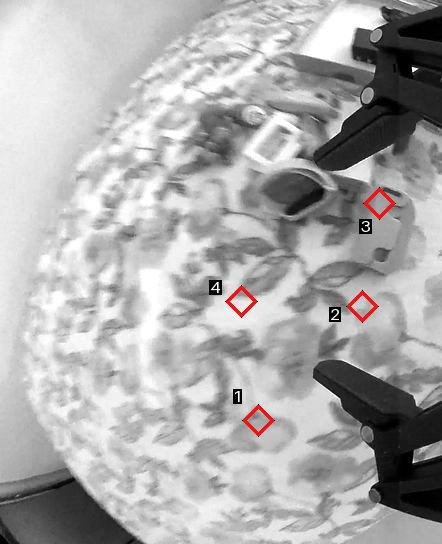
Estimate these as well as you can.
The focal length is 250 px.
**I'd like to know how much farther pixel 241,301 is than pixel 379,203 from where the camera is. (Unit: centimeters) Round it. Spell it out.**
six centimetres

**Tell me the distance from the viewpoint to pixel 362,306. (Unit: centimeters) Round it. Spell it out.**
seventeen centimetres

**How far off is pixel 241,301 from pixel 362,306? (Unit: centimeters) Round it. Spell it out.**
ten centimetres

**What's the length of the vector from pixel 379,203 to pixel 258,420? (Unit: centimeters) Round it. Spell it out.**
twenty-one centimetres

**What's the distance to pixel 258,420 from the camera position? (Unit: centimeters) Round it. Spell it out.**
twenty centimetres

